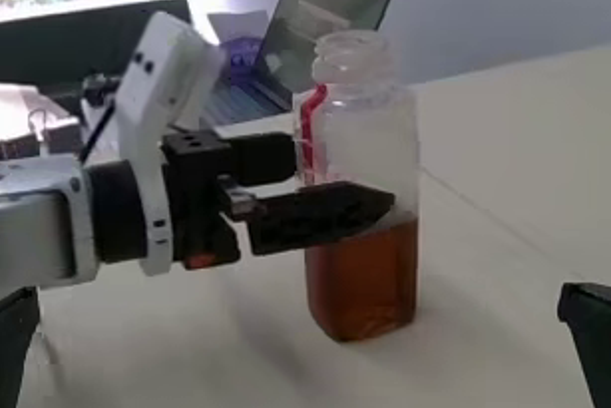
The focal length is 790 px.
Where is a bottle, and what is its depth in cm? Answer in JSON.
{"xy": [357, 122], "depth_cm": 34.4}
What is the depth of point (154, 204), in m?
0.345
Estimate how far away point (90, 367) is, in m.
0.419
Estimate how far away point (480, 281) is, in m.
0.453
